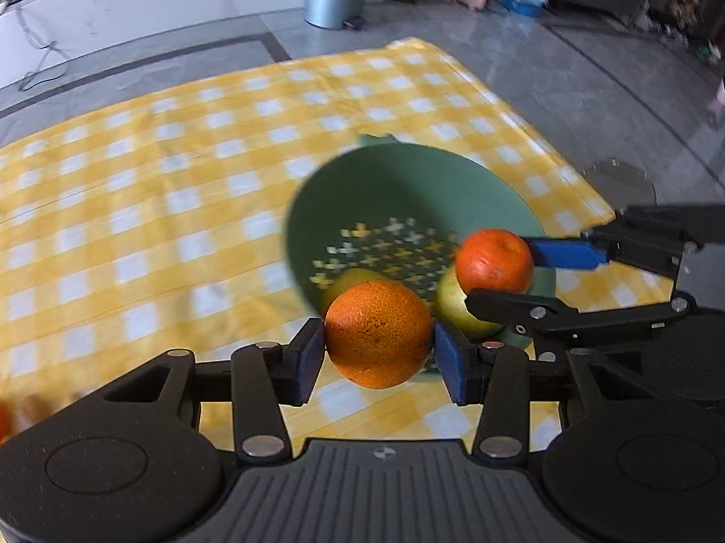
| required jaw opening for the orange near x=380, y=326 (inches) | 1.5 |
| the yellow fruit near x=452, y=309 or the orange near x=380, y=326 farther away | yellow fruit |
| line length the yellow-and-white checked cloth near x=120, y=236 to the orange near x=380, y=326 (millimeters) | 305 |
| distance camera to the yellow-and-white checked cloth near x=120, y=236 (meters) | 0.319 |
